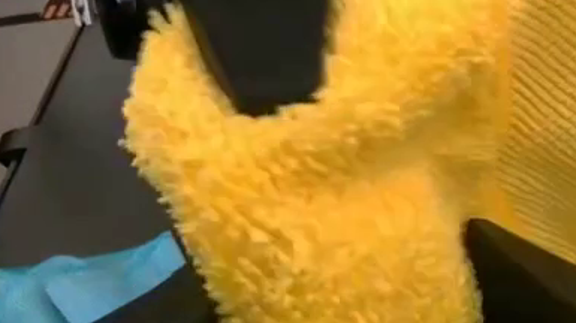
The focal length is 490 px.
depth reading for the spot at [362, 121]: 0.070 m
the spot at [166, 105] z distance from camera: 0.073 m
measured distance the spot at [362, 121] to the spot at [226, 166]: 0.021 m
